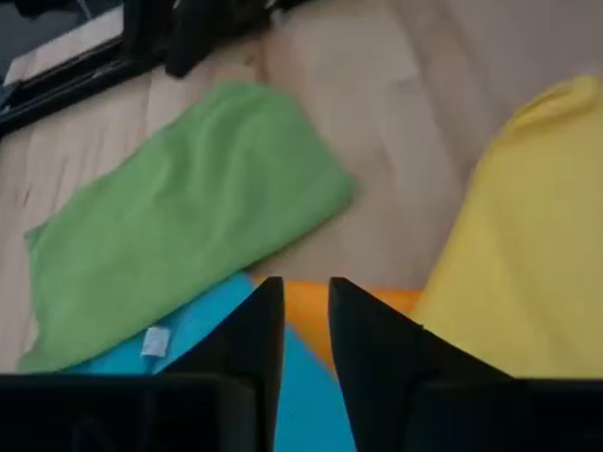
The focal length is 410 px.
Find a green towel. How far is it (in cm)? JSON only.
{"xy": [235, 181], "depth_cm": 35.1}
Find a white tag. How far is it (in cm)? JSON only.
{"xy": [156, 337], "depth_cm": 30.1}
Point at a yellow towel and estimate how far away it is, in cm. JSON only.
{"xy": [547, 299], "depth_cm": 22.7}
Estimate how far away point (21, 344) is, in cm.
36.5
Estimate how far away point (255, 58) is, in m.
0.43
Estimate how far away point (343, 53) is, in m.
0.39
